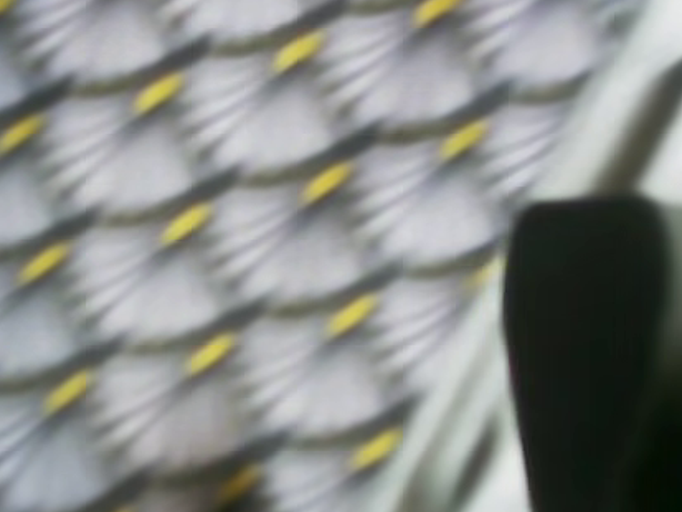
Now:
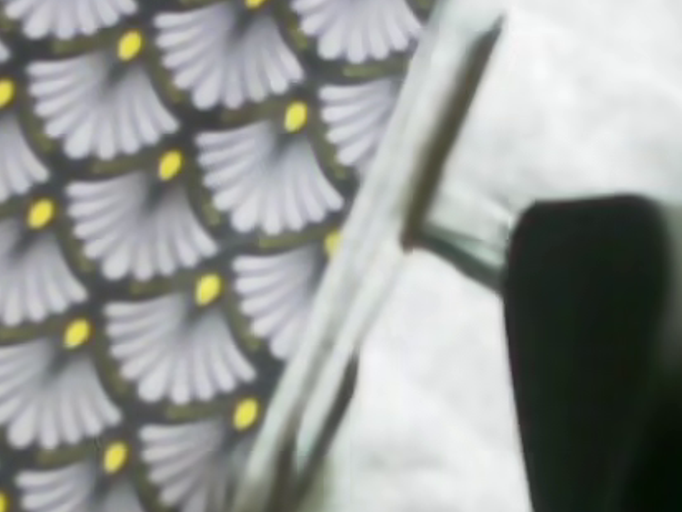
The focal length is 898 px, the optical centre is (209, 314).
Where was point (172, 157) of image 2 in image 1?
[332, 172]
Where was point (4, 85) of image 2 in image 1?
[162, 83]
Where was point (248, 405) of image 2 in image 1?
[379, 441]
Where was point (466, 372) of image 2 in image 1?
hidden
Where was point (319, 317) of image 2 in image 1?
[462, 355]
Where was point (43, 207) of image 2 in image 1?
[189, 216]
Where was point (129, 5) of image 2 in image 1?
[304, 7]
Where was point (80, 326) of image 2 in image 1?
[216, 345]
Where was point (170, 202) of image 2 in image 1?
[322, 220]
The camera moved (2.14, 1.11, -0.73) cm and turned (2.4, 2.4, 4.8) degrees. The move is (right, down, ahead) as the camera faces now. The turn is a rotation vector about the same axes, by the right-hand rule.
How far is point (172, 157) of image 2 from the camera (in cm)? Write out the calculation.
In image 1: (332, 172)
Lens distortion: small
With the camera's turn undone = (332, 172) rotated by (-2.4, -2.4, -4.8) degrees = (283, 203)
Parallax in x = 283 - 172 = 111 px
Pixels from centre = 283 - 209 = 74 px
Depth = (focal length * move right - pixels from centre * move ahead) / parallax = (898 * 2.14 - 74 * (-0.73)) / 111 = (1921.72 - (-54.02)) / 111 = 1975.74 / 111 = 17.8 cm
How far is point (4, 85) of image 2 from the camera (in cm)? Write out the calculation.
In image 1: (162, 83)
Lens distortion: small
With the camera's turn undone = (162, 83) rotated by (-2.4, -2.4, -4.8) degrees = (107, 128)
Parallax in x = 107 - 4 = 103 px
Pixels from centre = 107 - 209 = -102 px
Depth = (focal length * move right - pixels from centre * move ahead) / parallax = (898 * 2.14 - (-102) * (-0.73)) / 103 = (1921.72 - 74.46) / 103 = 1847.26 / 103 = 17.9 cm
